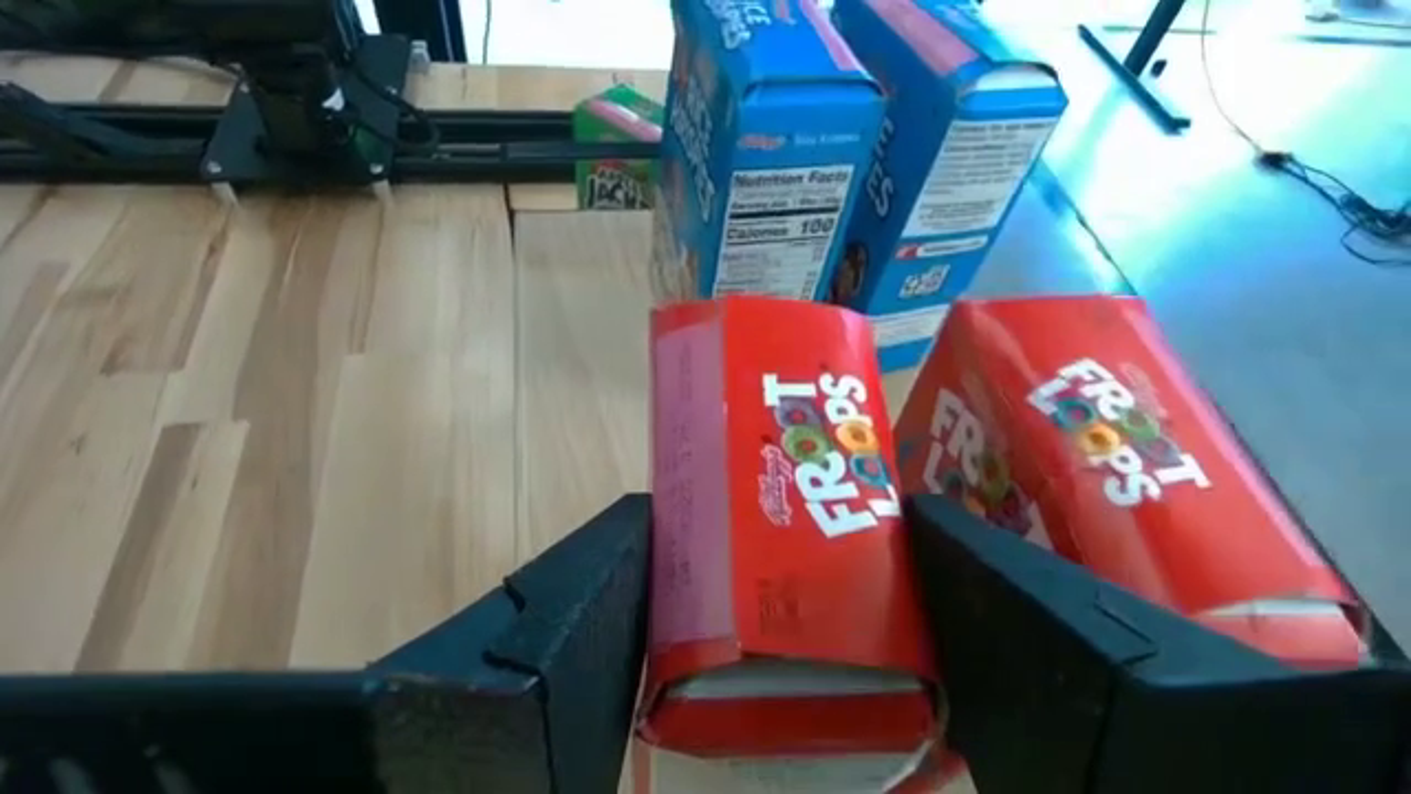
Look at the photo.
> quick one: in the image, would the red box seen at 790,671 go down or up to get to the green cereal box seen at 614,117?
up
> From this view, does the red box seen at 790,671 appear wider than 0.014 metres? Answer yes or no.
yes
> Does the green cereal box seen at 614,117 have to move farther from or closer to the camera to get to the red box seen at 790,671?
closer
